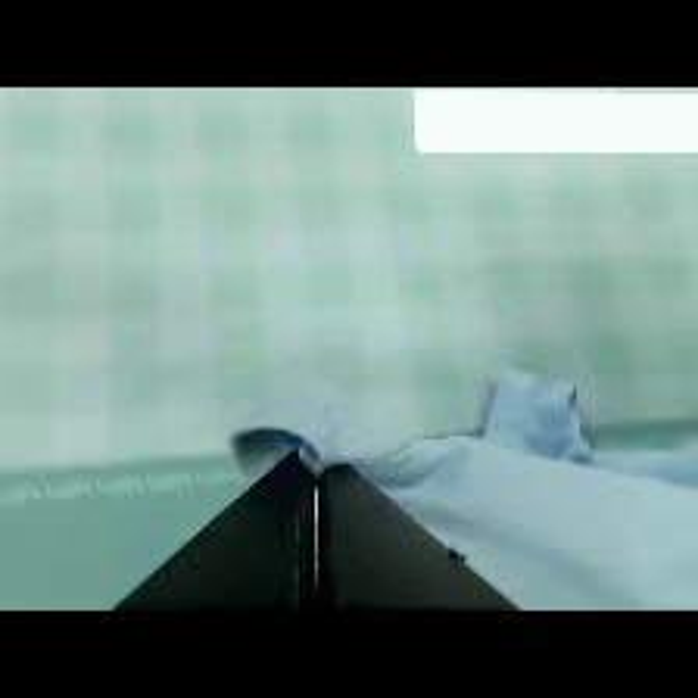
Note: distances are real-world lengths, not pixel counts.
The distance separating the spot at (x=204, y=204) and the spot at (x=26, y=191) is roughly 14.2 cm.
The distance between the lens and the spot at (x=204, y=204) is 62.5 cm.
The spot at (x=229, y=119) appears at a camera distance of 65.6 cm.
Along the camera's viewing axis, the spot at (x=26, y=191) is 60.4 cm out.
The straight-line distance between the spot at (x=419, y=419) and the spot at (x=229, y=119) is 30.9 cm.
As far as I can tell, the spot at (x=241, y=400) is 57.3 cm from the camera.
